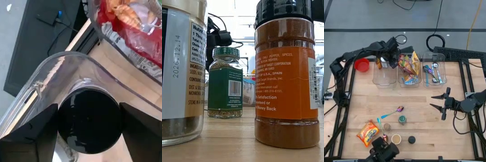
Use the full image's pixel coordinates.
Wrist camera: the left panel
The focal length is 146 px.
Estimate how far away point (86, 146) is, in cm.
9.6
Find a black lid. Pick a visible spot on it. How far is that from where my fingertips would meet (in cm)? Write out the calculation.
Where the fingertips would meet: pixel (87, 107), depth ≈ 11.0 cm
Black lid: pixel (88, 121), depth ≈ 9.3 cm
Forward = object depth − fingertip depth = 9.3 − 11.0 = -1.7 cm
Right of the fingertips ≈ -0.1 cm
Down from the fingertips ≈ 0.6 cm
Distance = √(forward² + right² + down²) = √((-1.7)² + (-0.1)² + 0.6²) = 1.8 cm
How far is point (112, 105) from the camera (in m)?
0.091
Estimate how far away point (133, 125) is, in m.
0.080
